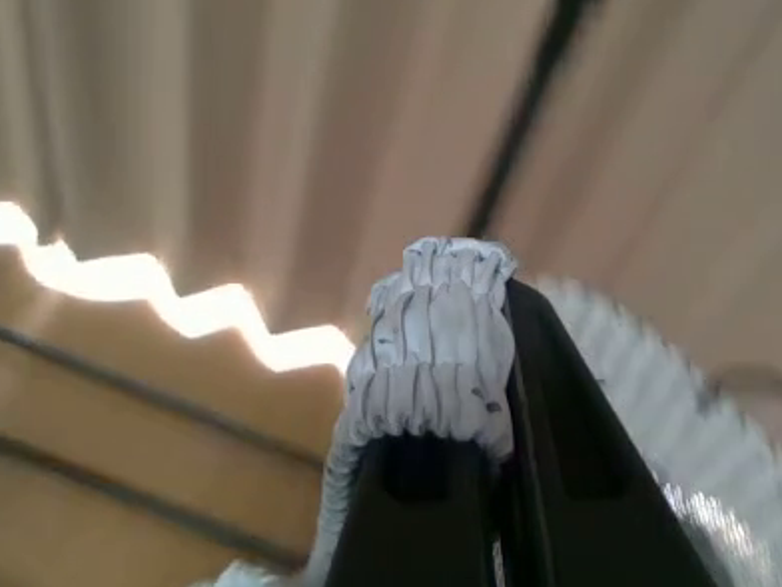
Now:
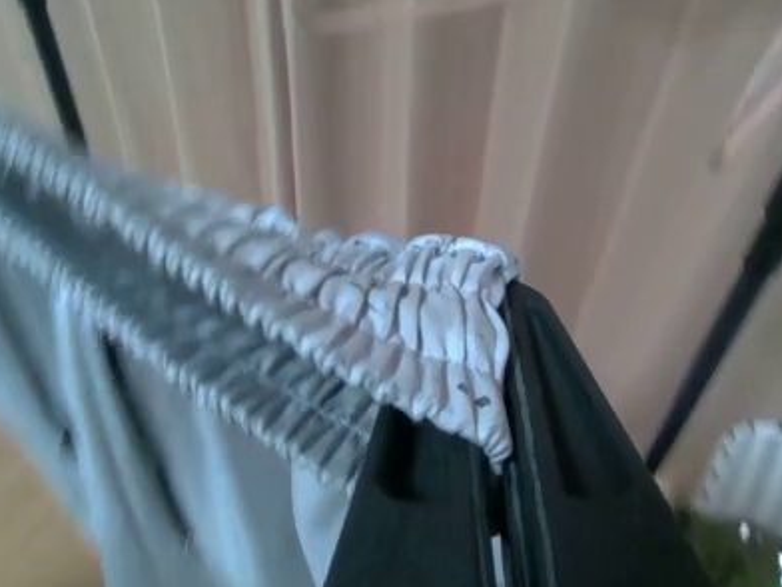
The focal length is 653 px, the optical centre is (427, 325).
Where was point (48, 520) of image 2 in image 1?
out of view
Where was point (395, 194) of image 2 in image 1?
[174, 44]
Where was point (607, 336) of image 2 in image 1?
[406, 216]
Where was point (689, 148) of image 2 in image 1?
[488, 1]
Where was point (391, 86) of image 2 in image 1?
out of view
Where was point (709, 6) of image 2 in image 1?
out of view
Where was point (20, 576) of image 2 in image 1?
out of view
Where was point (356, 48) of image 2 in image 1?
out of view
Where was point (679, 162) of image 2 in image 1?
[478, 17]
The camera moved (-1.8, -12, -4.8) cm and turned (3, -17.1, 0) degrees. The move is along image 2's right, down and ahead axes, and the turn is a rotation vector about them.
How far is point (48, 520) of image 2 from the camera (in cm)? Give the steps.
In image 1: out of view, so can't triangulate
Depth ≈ 97.7 cm
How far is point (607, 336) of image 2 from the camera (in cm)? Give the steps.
In image 1: (406, 216)
Lens distortion: small
Corrected for the turn = (406, 216) rotated by (-3, 17.1, 0) degrees = (605, 248)
Parallax in y = 248 − 336 = -88 px
Pixels from centre = 248 − 325 = -77 px
Depth = (focal length × move down − pixels from centre × move ahead) ÷ parallax = (653 × (-12) − (-77) × (-4.8)) ÷ (-88) = (-7836 − 369.6) ÷ (-88) = -8205.6 ÷ (-88) = 93.2 cm
